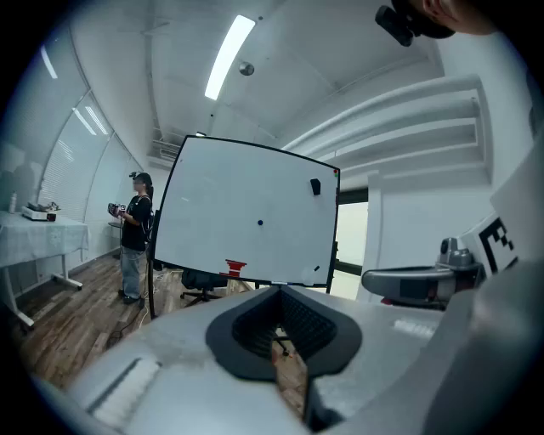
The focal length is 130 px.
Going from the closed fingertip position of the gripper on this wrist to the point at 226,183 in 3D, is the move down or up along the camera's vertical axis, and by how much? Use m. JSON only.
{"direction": "up", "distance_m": 0.277}

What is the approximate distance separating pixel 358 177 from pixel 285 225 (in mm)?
890

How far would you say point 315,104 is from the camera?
4.769 feet

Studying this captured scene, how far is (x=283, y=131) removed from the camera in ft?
6.559

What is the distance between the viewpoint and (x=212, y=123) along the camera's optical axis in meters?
2.104

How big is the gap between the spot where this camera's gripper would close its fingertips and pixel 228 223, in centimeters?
70.4

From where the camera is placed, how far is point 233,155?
0.801m

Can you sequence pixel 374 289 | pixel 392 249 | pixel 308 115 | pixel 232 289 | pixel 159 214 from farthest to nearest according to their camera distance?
pixel 232 289 > pixel 308 115 > pixel 392 249 > pixel 159 214 > pixel 374 289

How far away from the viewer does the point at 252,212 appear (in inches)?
30.97

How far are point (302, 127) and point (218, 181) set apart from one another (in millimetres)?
1596

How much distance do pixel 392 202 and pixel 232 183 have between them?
122.7cm

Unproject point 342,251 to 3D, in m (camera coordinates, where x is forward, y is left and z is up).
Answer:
(1.475, -0.845, -0.405)

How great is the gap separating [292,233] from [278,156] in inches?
21.51

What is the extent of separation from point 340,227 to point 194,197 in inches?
62.68

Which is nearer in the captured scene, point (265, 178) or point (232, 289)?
point (265, 178)

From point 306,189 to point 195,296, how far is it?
210.6cm

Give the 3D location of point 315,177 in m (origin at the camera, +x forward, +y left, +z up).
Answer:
(0.898, -0.304, 0.303)

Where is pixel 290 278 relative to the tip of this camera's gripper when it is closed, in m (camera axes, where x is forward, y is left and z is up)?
(0.677, -0.094, -0.334)

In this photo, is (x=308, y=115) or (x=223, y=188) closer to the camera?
(x=223, y=188)

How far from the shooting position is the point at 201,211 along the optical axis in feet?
2.388

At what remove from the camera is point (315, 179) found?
0.862m

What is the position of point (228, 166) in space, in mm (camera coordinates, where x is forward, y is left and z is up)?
(786, 307, 351)

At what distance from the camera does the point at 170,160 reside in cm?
289.1

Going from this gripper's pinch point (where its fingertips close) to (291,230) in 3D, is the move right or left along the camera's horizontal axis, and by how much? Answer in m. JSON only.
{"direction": "right", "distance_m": 0.105}

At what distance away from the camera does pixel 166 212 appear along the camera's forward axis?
0.680 metres

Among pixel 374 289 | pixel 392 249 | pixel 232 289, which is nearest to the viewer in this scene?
pixel 374 289
